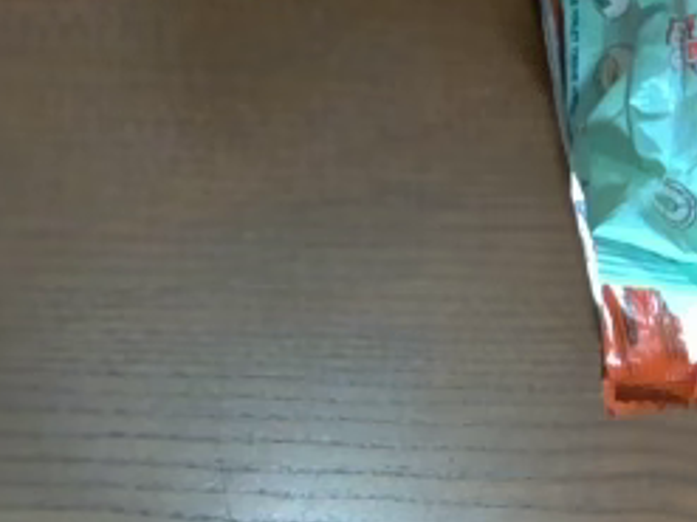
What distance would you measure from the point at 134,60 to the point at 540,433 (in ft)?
0.49

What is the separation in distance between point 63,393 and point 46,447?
0.053ft

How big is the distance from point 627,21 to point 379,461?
0.444ft

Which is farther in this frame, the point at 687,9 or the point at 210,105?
the point at 210,105

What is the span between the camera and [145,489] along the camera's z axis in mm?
257

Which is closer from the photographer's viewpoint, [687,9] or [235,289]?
[687,9]

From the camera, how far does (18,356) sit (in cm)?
25.1

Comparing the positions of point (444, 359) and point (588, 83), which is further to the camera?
point (444, 359)

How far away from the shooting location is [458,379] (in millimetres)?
258

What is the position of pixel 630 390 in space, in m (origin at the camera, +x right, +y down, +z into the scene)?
(0.078, 0.036, 0.248)

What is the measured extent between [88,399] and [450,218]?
0.363 feet

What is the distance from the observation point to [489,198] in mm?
253

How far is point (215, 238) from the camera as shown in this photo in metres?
0.25

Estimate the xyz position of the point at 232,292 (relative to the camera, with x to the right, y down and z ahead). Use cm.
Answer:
(-3.1, 0.9, 25.2)

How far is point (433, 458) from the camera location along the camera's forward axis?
0.26 metres

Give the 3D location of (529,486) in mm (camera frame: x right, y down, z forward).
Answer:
(53, 67, 263)

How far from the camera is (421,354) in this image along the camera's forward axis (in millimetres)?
257

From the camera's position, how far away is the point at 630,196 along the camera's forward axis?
192 mm

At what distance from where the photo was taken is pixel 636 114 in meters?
0.20

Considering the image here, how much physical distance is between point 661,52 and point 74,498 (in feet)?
0.63
